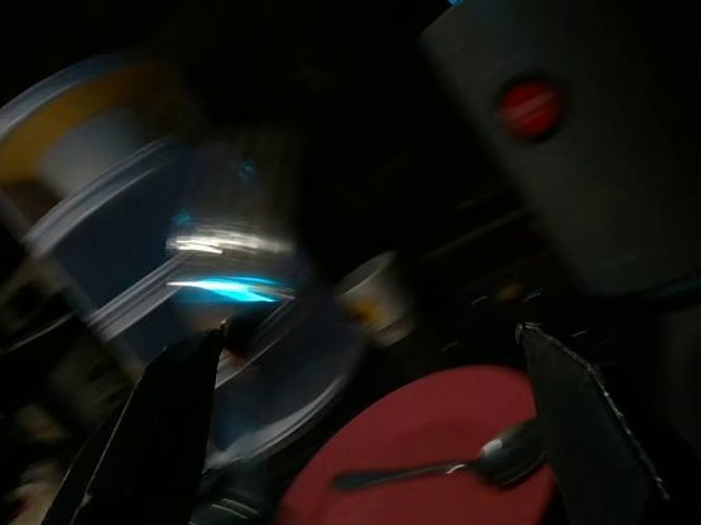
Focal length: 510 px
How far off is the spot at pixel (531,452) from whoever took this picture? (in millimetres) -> It's 262 millimetres away.
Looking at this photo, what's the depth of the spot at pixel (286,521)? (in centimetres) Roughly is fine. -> That's 34 centimetres.
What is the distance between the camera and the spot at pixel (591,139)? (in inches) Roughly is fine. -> Close to 13 inches.
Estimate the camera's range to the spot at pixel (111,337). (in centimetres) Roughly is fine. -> Somewhere near 48 centimetres.
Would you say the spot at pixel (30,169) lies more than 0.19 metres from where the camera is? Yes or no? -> yes
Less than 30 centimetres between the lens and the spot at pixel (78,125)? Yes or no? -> no
